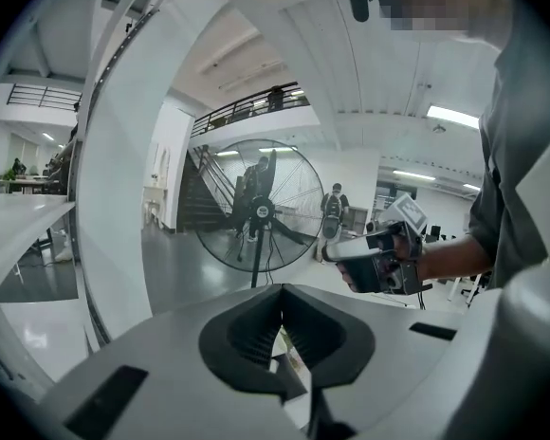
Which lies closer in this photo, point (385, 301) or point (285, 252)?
point (285, 252)

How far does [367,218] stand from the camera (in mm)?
2702

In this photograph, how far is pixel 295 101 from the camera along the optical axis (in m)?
2.595

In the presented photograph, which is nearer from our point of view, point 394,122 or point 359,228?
point 394,122

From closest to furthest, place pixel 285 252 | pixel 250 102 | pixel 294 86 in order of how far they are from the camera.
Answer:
pixel 285 252 → pixel 294 86 → pixel 250 102

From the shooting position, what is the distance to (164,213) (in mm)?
2257

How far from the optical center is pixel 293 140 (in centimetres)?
326.9

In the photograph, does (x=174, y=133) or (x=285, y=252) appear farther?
(x=174, y=133)

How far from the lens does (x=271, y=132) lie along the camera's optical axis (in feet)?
9.304

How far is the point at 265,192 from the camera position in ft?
2.587

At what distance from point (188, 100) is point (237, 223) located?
18.548ft

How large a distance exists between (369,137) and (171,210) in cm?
400.0

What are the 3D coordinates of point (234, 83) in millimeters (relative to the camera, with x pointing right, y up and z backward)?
(-1172, 3846, -3012)

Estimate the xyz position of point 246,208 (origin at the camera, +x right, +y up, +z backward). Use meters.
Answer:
(-0.163, 0.066, -0.795)

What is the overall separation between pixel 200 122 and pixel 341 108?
14.813 feet

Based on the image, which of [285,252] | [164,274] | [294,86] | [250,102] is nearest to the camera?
[285,252]

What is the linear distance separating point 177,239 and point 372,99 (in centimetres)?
390.4

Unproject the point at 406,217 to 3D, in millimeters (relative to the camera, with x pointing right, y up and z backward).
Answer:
(206, 1, -177)

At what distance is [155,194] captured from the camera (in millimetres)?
2189

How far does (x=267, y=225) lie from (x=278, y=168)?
350 millimetres

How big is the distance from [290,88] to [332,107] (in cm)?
156.2

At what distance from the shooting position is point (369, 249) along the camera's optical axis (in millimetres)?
183

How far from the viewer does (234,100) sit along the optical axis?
324.8 cm
